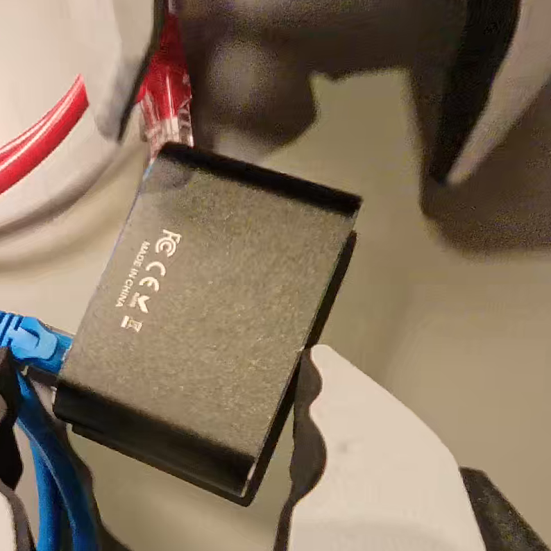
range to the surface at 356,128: 17.1 centimetres
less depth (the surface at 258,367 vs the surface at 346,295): the surface at 258,367
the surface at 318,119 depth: 17.2 centimetres
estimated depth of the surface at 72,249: 15.6 centimetres
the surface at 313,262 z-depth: 13.6 centimetres
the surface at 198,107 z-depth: 17.2 centimetres
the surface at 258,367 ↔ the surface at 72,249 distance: 6.8 centimetres
